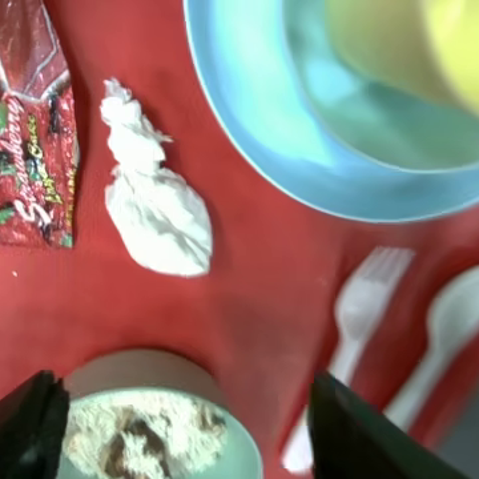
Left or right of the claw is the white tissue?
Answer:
Left.
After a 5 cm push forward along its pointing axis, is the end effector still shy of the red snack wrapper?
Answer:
Yep.
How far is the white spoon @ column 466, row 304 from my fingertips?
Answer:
Roughly 19.7 cm.
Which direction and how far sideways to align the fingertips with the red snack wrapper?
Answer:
7.6 cm to the left.
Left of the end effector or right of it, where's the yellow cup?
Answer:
Right.
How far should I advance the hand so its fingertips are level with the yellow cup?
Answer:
Roughly 3.9 cm.
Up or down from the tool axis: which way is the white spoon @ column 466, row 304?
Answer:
Down.
